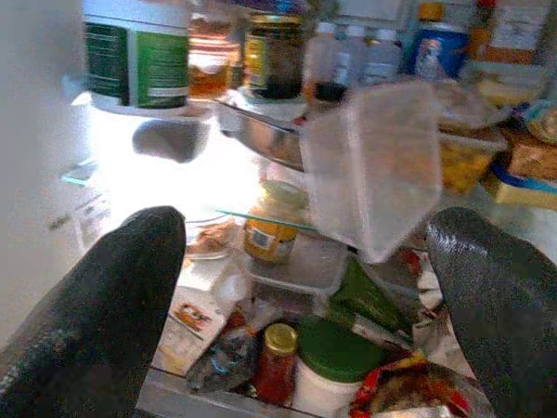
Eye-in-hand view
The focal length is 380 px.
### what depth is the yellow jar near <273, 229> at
45 centimetres

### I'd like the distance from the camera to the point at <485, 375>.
8 centimetres

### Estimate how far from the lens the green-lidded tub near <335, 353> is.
43 centimetres

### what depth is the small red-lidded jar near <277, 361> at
43 centimetres

